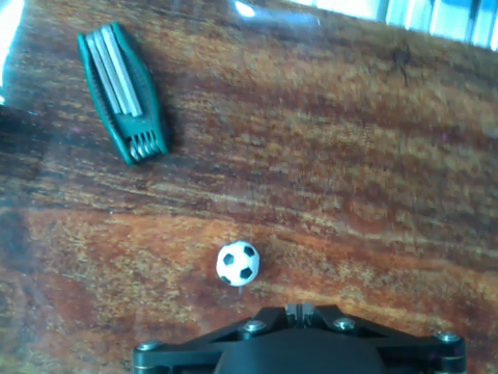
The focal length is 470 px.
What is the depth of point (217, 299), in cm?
40.1
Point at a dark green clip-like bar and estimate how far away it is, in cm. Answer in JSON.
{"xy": [123, 92], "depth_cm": 37.4}
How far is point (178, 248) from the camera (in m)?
0.397
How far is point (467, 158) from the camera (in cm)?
41.5
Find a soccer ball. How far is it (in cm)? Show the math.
Pixel: (239, 263)
Edge pixels: (238, 241), (238, 286)
Apparent size = 286 - 241 = 45 px
True size ≈ 3.5 cm
Depth = focal length · true size / apparent size = 470 · 3.5 / 45 = 36.6 cm
